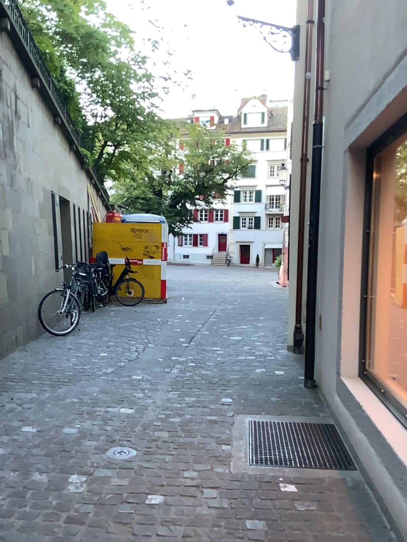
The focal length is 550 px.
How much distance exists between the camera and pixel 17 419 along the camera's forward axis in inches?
158

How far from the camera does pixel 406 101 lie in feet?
8.64

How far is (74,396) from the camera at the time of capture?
4.73 m

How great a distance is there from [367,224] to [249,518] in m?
2.31

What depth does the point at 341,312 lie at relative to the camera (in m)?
4.18

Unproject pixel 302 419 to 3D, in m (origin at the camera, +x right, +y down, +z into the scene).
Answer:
(0.77, 1.16, 4.29)

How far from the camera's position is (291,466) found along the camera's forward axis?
3.32 metres

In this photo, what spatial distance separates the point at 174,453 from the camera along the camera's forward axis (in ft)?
11.5

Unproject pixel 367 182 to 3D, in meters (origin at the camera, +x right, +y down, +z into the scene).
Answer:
(1.18, -0.64, 4.04)

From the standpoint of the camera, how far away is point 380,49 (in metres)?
2.98

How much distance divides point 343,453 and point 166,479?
126 centimetres

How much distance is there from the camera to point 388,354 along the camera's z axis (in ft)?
10.9

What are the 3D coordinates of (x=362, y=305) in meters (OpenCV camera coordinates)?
(1.18, 0.26, 4.15)

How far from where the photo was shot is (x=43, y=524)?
8.36ft
